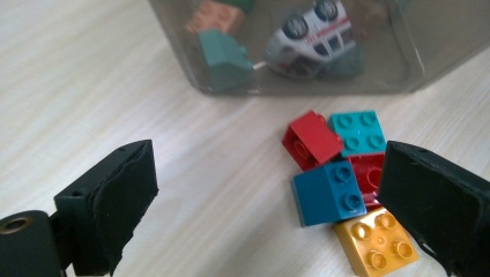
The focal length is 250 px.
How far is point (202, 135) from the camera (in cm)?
18.7
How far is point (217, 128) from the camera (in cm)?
18.9
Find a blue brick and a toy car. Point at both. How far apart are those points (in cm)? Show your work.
Blue brick: at (325, 188), depth: about 14.6 cm
Toy car: at (312, 42), depth: about 16.8 cm
Difference in the image plane: about 9.4 cm
Depth difference = 16.8 - 14.6 = 2.2 cm
Total distance = sqrt(difference in the image plane^2 + depth difference^2) = sqrt(9.4^2 + 2.2^2) = 9.7 cm
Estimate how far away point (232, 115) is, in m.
0.193
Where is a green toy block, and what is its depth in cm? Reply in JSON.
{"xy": [230, 67], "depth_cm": 16.4}
